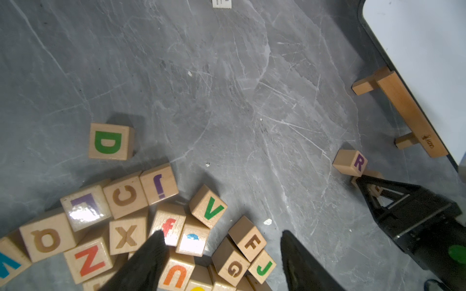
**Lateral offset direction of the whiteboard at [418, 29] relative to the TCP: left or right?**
Right, I think.

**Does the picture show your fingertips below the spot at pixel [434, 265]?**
No.

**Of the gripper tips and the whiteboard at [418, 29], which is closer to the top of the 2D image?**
The whiteboard at [418, 29] is closer to the top edge than the gripper tips.

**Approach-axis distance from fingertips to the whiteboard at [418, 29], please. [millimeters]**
Roughly 183 mm ahead of the tips.

